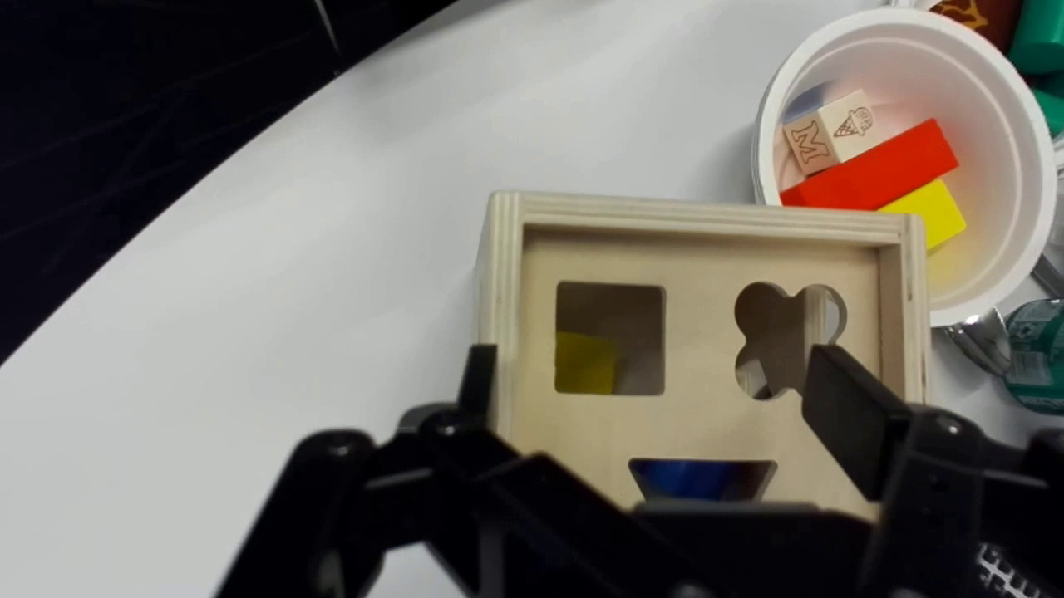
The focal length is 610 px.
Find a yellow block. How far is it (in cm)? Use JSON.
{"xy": [943, 218], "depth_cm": 30.3}
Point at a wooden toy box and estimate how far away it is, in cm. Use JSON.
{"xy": [629, 271], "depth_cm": 18.4}
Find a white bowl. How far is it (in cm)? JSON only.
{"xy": [933, 73], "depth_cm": 30.4}
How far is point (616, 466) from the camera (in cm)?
18.1
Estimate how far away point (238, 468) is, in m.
0.292
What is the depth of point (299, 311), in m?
0.301
